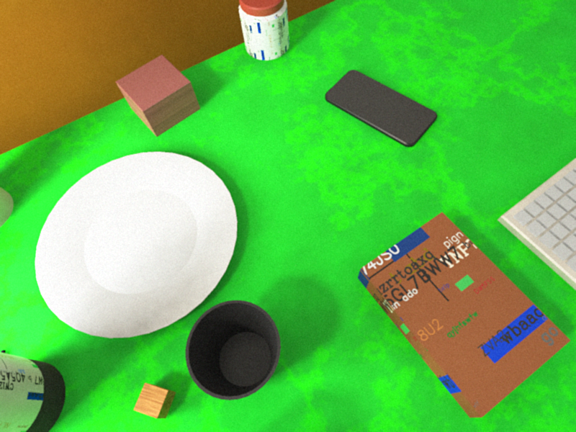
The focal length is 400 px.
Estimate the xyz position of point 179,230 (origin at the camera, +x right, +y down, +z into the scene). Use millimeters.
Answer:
(-144, 19, 526)

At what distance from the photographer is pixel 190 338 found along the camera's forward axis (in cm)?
38.5

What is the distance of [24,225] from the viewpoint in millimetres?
548

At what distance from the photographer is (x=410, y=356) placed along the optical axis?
1.445 ft

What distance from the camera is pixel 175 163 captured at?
56.3 cm

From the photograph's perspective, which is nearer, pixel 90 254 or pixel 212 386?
pixel 212 386

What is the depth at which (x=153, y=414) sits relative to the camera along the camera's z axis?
0.405 m

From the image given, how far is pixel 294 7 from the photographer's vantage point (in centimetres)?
104.6

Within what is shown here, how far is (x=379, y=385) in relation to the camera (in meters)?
0.429

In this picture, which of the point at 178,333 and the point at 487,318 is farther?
the point at 178,333

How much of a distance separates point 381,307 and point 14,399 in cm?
38.1

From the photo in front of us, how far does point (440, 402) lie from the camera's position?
41.8cm

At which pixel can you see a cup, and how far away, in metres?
[232, 350], 0.451 metres

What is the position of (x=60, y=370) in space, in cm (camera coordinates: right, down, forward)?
(-26.1, 17.8, 45.6)

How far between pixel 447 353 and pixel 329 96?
0.397 metres

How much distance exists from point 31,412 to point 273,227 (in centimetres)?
32.2

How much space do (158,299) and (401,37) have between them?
0.568 metres

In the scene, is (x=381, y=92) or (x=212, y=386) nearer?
(x=212, y=386)

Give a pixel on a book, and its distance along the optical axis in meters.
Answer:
(461, 315), 0.425 meters

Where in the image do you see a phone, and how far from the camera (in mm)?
(381, 108), 595 mm

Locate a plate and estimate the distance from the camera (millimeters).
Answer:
(136, 245), 519 millimeters
